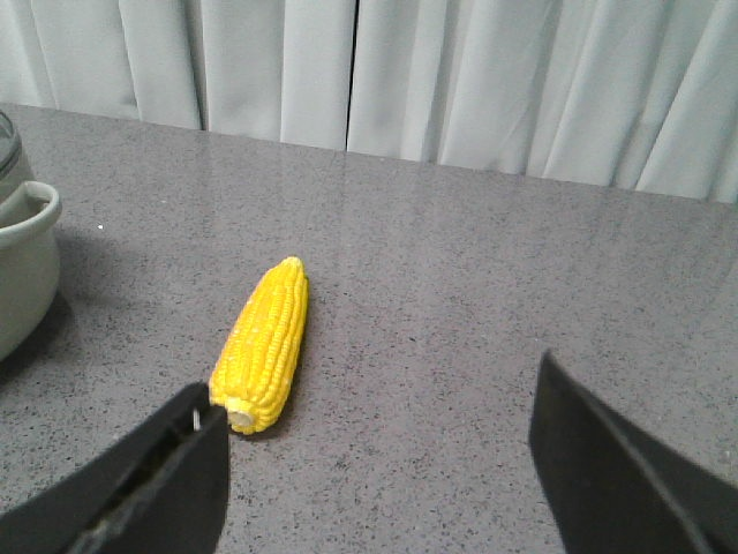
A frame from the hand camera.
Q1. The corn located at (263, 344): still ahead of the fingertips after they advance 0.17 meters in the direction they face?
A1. yes

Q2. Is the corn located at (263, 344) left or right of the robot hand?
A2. left

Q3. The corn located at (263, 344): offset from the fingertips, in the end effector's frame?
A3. left 0.074 meters, down 0.114 meters and forward 0.241 meters

